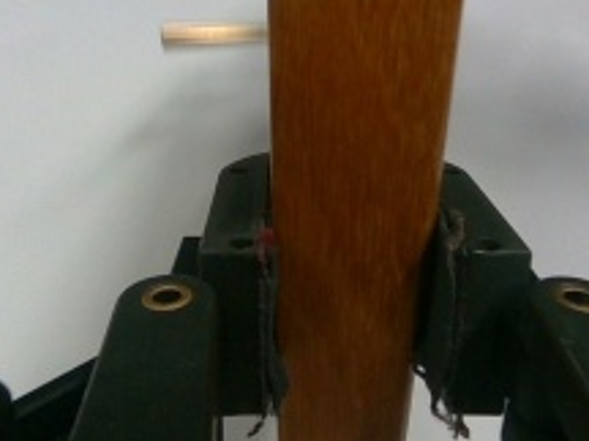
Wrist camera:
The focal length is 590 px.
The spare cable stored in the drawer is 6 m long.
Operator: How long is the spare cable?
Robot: 6 m
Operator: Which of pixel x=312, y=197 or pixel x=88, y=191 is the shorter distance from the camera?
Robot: pixel x=312, y=197
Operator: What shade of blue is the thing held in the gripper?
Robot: Brown
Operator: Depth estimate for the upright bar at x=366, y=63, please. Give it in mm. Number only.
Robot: 71
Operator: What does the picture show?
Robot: A dark robot gripper holds a brown, wood-like bar against a pale background, with a thin pale rod sticking out at the upper left.
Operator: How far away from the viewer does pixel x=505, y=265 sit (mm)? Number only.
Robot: 77
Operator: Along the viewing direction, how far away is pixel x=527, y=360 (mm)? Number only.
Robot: 75
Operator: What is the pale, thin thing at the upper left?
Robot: A short rod, likely wooden
